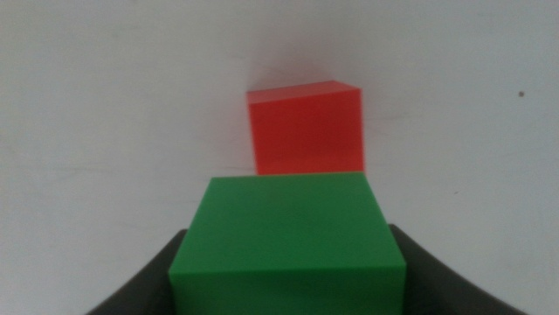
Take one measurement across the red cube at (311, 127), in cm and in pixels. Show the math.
Real span ≈ 4.9 cm
Edge pixels: (251, 130), (363, 125)
Span in the image = √((363 − 251)² + (130 − 125)²) = 112 px
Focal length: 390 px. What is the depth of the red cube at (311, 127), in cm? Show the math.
Depth = focal length × real span ÷ span in the image = 390 × 4.9 ÷ 112 = 17.1 cm
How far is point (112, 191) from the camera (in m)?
0.22
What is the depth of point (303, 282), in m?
0.09
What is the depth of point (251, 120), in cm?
16.7
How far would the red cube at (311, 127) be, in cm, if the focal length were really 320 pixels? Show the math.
Depth = focal length × real span ÷ span in the image = 320 × 4.9 ÷ 112 = 14.0 cm
